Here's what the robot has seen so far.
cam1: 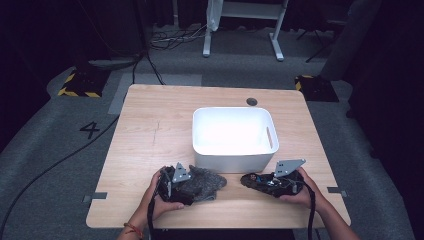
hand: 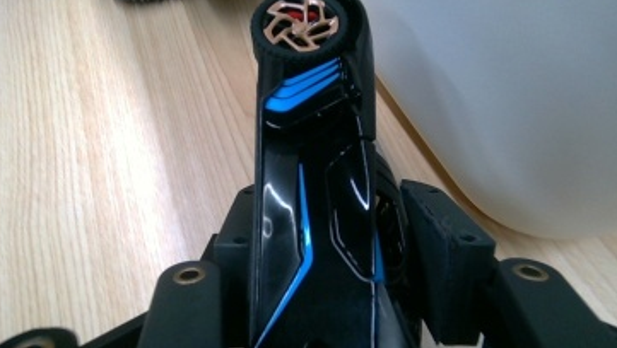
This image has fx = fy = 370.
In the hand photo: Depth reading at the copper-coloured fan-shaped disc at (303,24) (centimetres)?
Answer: Maybe 7.8 cm.
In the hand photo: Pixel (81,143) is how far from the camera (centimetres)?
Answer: Pixel (81,143) sits about 14.6 cm away.
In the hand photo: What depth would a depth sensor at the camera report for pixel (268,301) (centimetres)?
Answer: Close to 6.7 cm.
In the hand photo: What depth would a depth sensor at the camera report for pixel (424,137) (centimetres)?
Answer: Its depth is about 14.7 cm.
